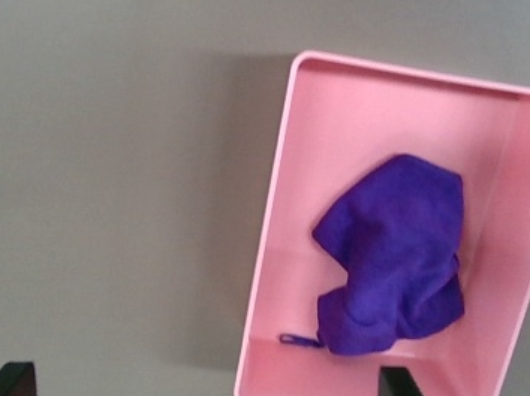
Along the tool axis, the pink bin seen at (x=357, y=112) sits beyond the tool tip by 0.396 m.
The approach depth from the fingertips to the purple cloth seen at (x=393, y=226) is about 0.379 m.
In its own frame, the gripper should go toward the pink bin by 0.114 m to the right and 0.067 m up.
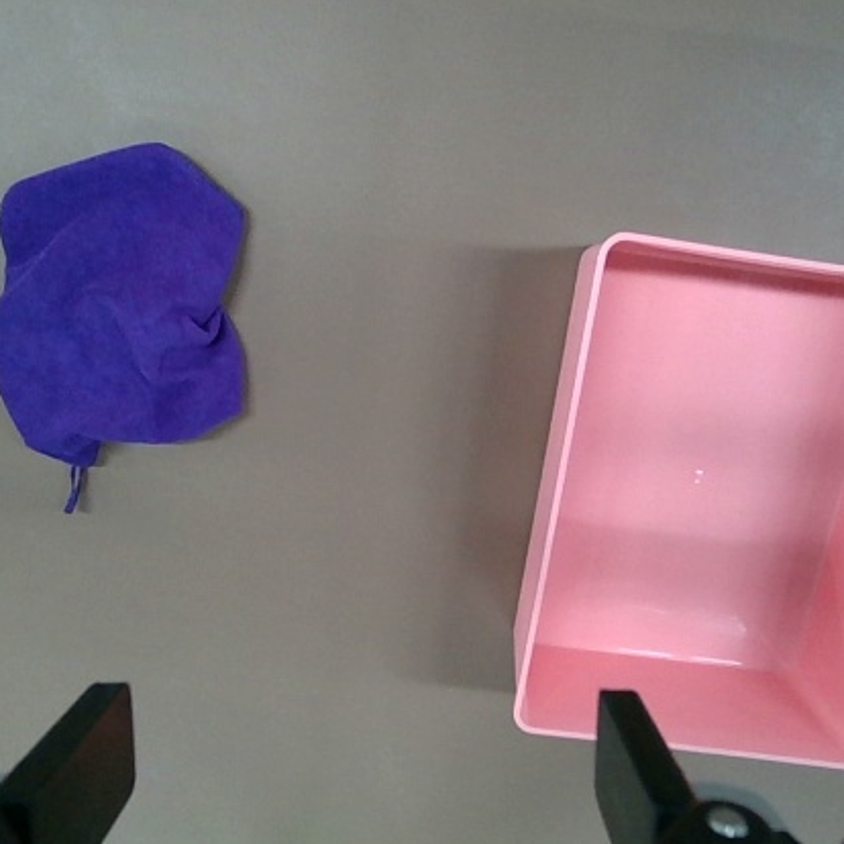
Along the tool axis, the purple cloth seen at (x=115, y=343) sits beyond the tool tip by 0.368 m.
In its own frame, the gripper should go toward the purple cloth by 0.190 m to the left and 0.067 m up.
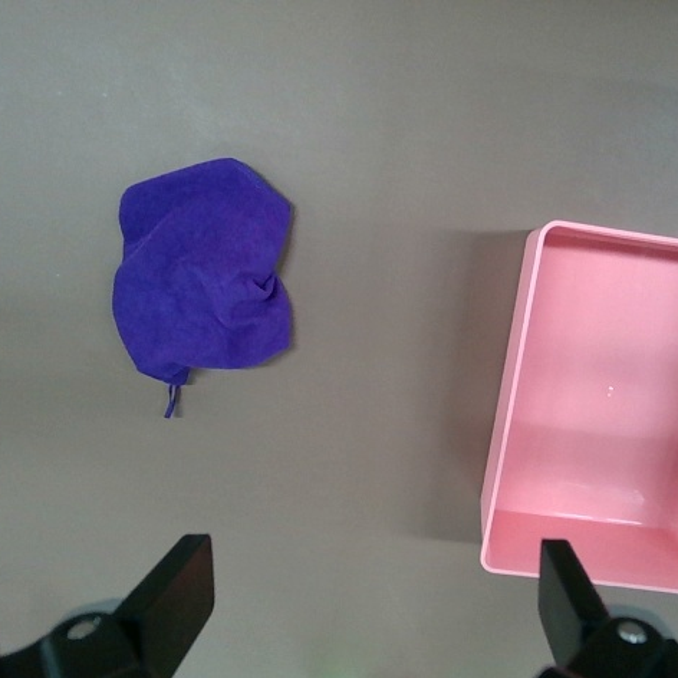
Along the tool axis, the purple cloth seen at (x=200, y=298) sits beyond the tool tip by 0.371 m.
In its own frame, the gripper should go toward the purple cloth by 0.192 m to the left and 0.064 m up.
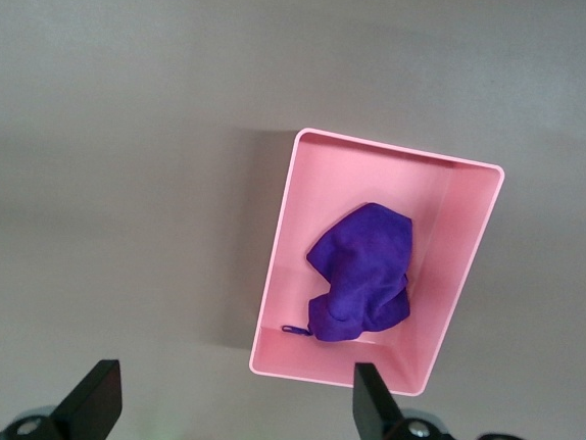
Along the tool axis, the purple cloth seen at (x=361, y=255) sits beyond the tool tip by 0.371 m.
